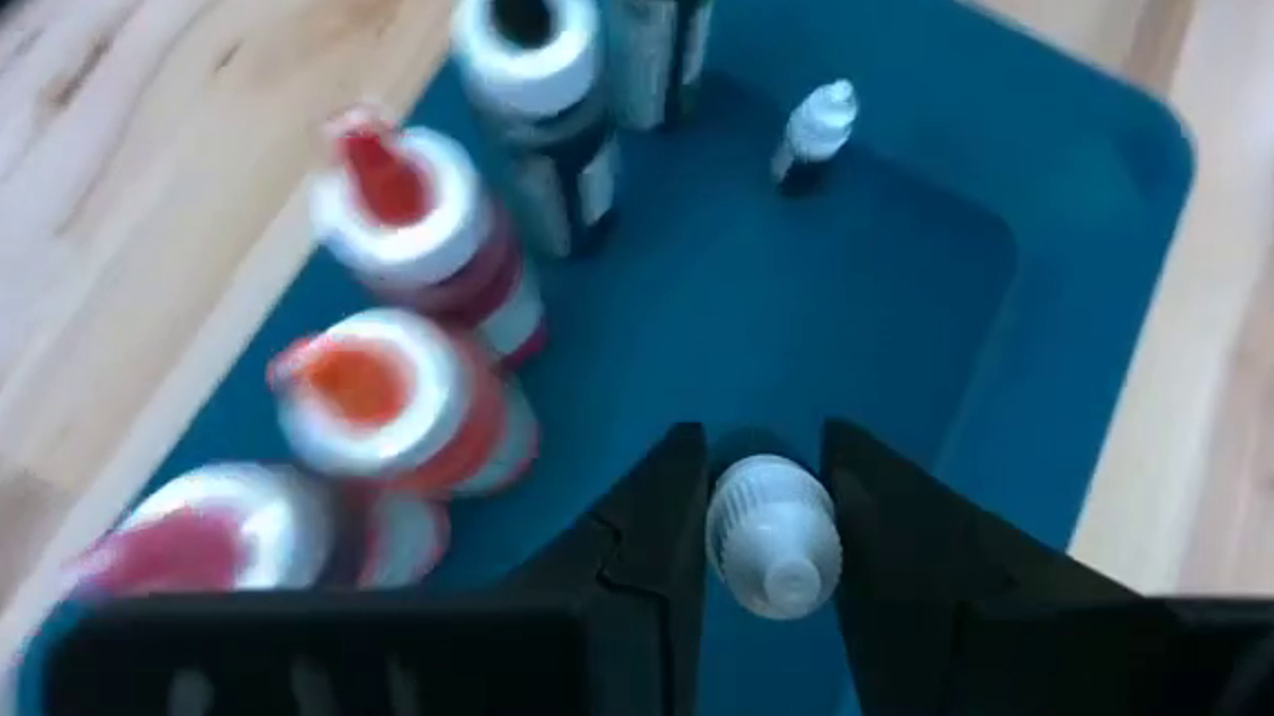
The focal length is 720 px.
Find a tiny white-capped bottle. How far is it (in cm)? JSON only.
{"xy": [772, 537], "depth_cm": 8.4}
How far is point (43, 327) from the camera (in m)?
0.213
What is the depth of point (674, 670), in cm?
7.3
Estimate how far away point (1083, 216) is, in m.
0.227
